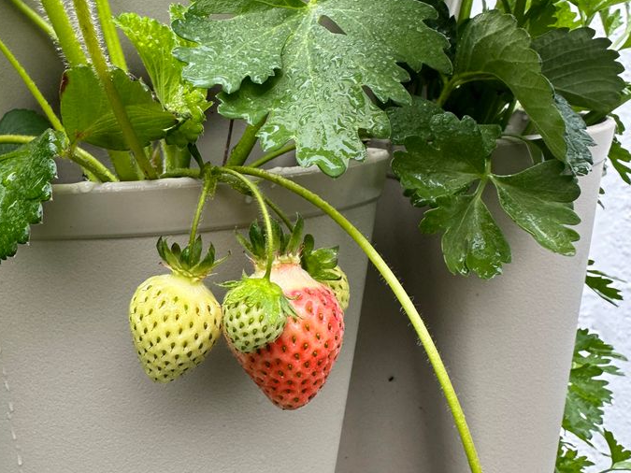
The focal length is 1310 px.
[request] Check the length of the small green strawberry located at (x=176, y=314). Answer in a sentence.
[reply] It's 42 mm long.
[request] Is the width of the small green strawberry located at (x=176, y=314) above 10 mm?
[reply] Yes
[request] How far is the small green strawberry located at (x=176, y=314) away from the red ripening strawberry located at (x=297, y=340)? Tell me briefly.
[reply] 35 mm or so.
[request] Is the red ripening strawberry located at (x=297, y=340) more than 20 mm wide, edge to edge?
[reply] Yes
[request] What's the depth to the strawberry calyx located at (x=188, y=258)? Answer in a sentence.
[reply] It's 377 mm away.
